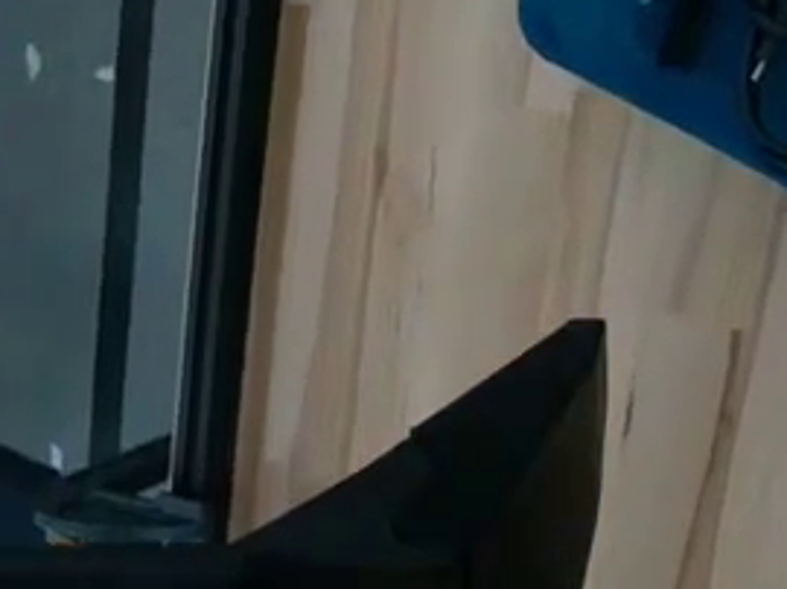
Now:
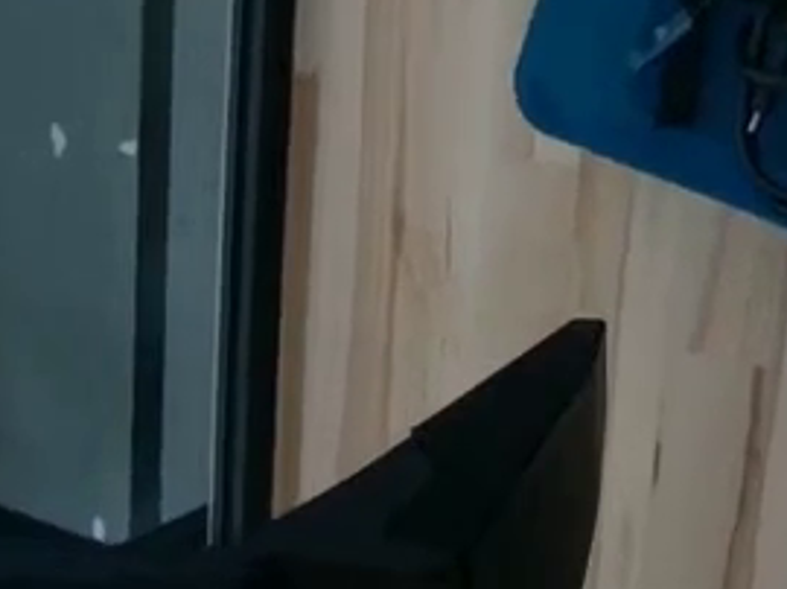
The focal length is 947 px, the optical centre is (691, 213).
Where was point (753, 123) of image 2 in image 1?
[757, 72]
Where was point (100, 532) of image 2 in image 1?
[58, 459]
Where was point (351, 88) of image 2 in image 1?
[342, 19]
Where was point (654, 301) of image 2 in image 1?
[638, 255]
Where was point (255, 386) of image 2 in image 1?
[225, 316]
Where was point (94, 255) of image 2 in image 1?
[65, 181]
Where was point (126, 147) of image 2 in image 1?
[103, 73]
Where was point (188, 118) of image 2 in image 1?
[168, 48]
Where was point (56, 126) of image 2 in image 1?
[32, 48]
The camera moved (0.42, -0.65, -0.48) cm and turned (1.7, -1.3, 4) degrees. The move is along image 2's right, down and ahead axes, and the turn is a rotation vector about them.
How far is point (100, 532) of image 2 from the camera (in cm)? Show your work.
Same point in image 1: (58, 459)
Lens distortion: too large to triangulate
Estimated depth ≈ 178.5 cm
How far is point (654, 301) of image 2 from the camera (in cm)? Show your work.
Same point in image 1: (638, 255)
Lens distortion: small
Without the rotation = (638, 255) rotated by (-1.7, 1.3, -4) degrees = (663, 286)
Parallax in y = 286 - 301 = -15 px
Pixels from centre = 286 - 213 = 73 px
Depth = (focal length × move down - pixels from centre × move ahead) / parallax = (947 × (-0.65) - 73 × (-0.48)) / (-15) = (-615.55 - (-35.04)) / (-15) = -580.51 / (-15) = 38.7 cm
